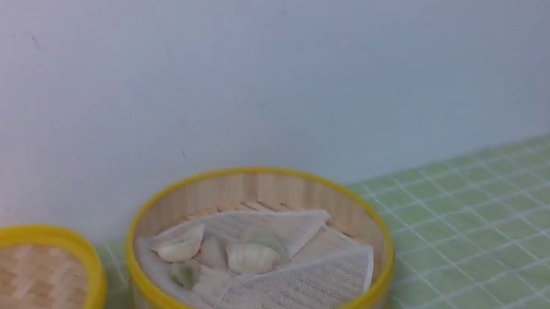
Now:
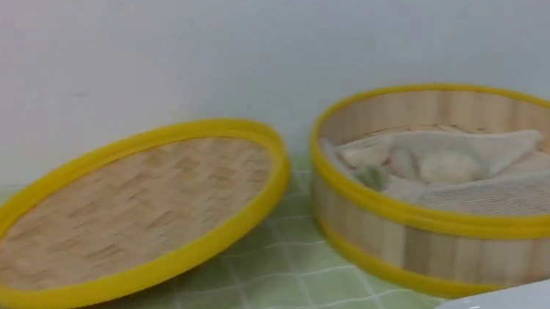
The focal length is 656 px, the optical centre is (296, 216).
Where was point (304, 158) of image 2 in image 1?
[122, 245]
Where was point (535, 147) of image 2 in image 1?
[326, 224]
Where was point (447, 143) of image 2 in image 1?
[250, 228]
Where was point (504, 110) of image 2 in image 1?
[301, 189]
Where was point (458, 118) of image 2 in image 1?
[263, 195]
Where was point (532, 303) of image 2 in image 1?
out of view
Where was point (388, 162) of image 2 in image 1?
[200, 253]
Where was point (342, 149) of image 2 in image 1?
[158, 242]
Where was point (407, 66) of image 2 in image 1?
[211, 154]
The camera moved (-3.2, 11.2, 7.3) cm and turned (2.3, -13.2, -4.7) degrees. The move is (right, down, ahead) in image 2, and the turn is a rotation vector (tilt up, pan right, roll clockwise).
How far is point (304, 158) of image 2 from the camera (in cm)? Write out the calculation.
In image 1: (122, 245)
Lens distortion: small
Without the rotation = (122, 245) rotated by (-2.3, 13.2, 4.7) degrees = (274, 262)
Shift in y = 262 - 158 = 104 px
Pixels from centre = 262 - 216 = 46 px
Depth = (focal length * move down - pixels from centre * move ahead) / shift = (656 * 11.2 - 46 * 7.3) / 104 = (7347.2 - 335.8) / 104 = 7011.4 / 104 = 67.4 cm
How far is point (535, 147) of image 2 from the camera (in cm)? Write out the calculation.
In image 1: (326, 224)
Lens distortion: small
Without the rotation = (326, 224) rotated by (-2.3, 13.2, 4.7) degrees = (480, 260)
Shift in y = 260 - 147 = 113 px
Pixels from centre = 260 - 216 = 44 px
Depth = (focal length * move down - pixels from centre * move ahead) / shift = (656 * 11.2 - 44 * 7.3) / 113 = (7347.2 - 321.2) / 113 = 7026 / 113 = 62.2 cm
